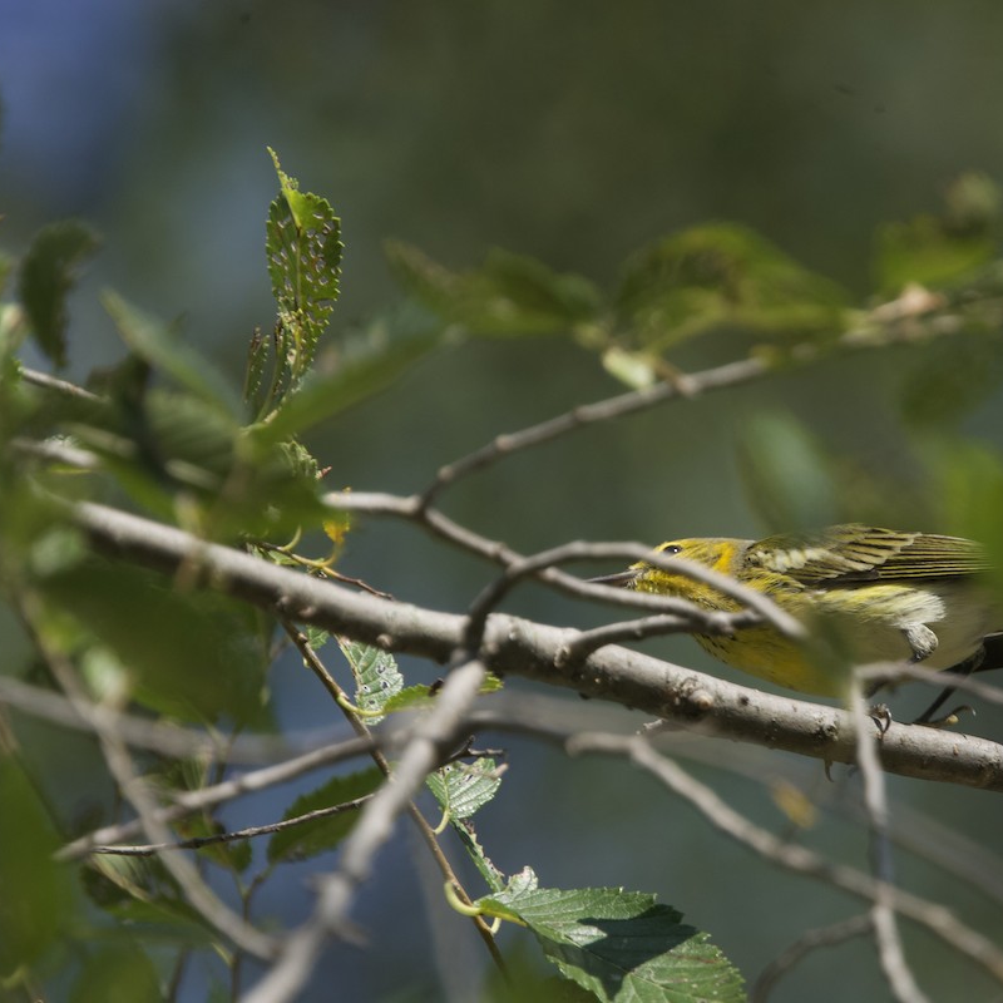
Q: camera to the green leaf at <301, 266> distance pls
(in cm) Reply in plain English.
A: 39.9 centimetres.
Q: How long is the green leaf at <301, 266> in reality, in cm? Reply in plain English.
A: About 4.5 centimetres.
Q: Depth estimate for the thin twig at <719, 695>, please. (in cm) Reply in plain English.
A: The thin twig at <719, 695> sits about 42.4 centimetres away.
